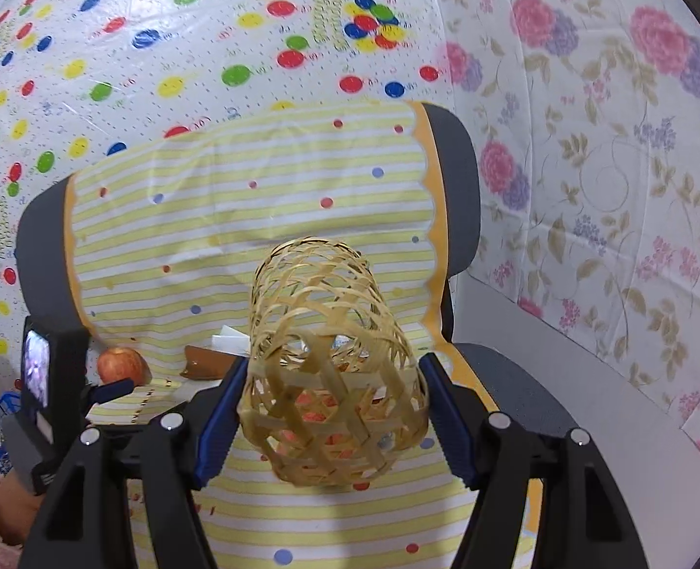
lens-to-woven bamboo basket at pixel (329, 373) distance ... 77 millimetres.
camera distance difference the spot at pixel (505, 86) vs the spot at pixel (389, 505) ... 224 millimetres.
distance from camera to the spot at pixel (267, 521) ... 186 millimetres.
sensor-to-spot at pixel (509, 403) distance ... 282 millimetres.
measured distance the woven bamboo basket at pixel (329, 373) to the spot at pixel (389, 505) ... 208 millimetres.
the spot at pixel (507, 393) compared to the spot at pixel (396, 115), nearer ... The spot at pixel (507, 393).
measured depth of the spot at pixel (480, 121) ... 526 millimetres.
